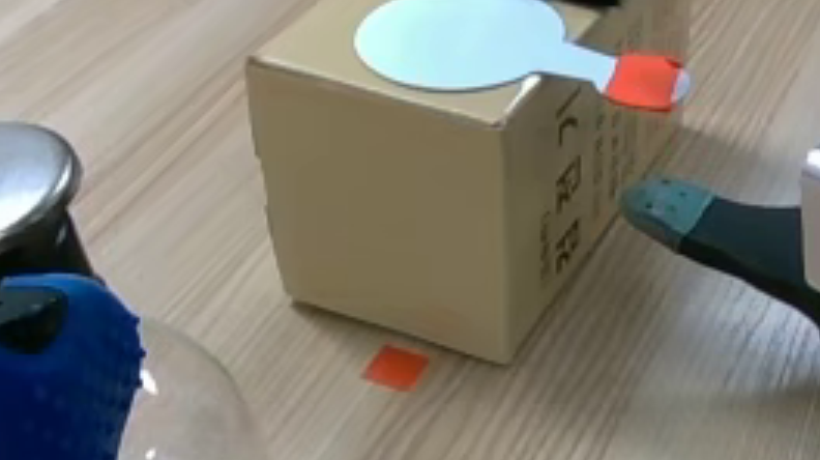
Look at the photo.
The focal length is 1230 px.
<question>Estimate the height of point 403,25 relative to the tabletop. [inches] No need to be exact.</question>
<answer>4 inches.</answer>
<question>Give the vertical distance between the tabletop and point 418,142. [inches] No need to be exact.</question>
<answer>3 inches.</answer>
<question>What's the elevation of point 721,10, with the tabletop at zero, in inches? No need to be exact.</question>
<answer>0 inches.</answer>
